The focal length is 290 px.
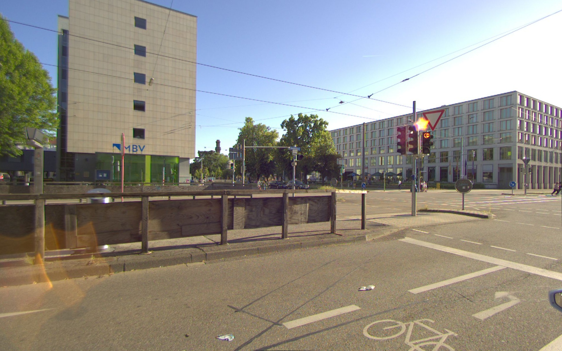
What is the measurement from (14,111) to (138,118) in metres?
12.3

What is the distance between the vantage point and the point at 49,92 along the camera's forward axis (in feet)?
92.4

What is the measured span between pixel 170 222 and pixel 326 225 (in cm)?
446

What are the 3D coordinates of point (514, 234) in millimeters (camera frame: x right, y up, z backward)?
(6244, -1484, -7785)

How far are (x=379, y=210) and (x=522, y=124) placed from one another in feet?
271

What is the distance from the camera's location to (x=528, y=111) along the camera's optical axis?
74996mm

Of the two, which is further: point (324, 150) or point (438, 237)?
point (324, 150)

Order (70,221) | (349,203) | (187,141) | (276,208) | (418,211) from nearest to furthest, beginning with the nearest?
1. (70,221)
2. (276,208)
3. (418,211)
4. (349,203)
5. (187,141)

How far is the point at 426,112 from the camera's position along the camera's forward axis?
11046 mm

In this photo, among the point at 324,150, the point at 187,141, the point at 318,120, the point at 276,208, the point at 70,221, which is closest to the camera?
the point at 70,221

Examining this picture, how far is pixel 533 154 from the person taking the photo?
75775mm

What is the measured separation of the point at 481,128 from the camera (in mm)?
75964

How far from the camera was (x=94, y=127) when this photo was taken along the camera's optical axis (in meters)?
33.4

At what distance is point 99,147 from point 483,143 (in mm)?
84804

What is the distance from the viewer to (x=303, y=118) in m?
66.1

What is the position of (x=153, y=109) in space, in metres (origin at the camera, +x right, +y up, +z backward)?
(-16.42, 8.26, -36.58)

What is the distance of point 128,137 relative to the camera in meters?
35.2

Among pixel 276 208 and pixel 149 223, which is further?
pixel 276 208

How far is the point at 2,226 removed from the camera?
415cm

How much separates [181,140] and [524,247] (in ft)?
123

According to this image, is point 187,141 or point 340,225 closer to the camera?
point 340,225

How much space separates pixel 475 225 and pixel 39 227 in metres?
10.8

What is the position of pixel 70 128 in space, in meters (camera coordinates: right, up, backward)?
(-23.79, 5.33, -32.33)
